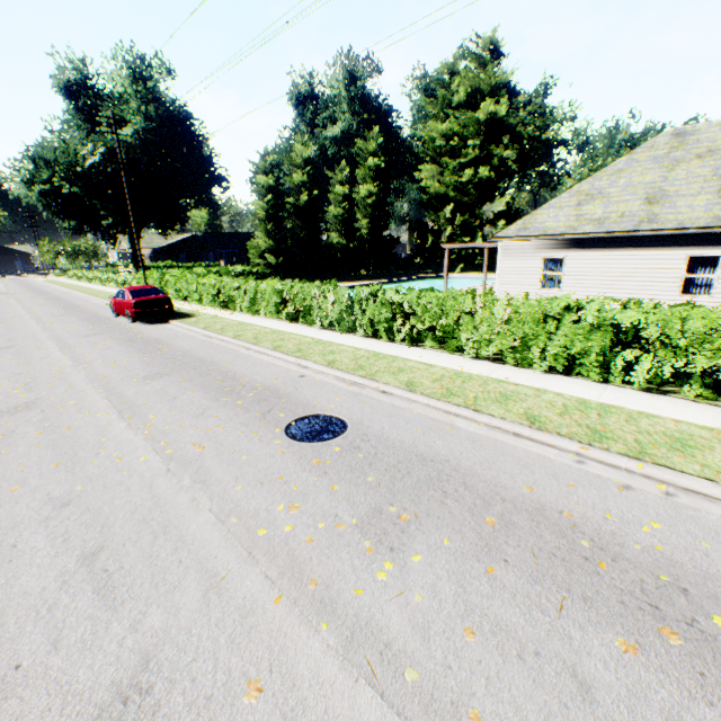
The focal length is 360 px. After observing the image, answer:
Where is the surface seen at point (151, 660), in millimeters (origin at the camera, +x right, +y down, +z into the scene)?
(-1635, 2349, 2820)

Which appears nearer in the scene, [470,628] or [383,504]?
[470,628]

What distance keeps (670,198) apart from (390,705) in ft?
61.0

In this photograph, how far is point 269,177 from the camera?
3334cm

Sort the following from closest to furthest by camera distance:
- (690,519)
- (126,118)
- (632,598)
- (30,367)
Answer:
(632,598) → (690,519) → (30,367) → (126,118)

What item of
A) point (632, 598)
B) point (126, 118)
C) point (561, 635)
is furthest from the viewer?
point (126, 118)

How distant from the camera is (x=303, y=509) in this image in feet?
14.5

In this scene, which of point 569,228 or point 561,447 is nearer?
point 561,447

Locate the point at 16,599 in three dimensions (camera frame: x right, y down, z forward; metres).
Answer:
(-3.21, 2.23, 3.37)

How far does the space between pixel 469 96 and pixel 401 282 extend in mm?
22546

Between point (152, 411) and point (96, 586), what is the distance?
4394 mm

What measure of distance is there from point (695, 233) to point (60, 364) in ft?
70.3

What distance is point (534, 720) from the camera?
94.3 inches

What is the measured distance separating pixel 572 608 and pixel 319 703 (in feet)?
7.29

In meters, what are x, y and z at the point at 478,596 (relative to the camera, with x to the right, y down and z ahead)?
(1.06, 2.13, 3.26)

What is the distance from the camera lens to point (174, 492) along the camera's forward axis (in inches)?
190

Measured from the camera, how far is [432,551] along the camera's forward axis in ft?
12.3

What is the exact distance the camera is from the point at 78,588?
3459 millimetres

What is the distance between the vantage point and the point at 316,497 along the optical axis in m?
4.64

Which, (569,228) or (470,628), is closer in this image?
(470,628)

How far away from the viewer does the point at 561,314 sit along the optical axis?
892 centimetres

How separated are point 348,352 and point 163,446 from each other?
19.5ft

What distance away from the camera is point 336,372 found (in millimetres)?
9125
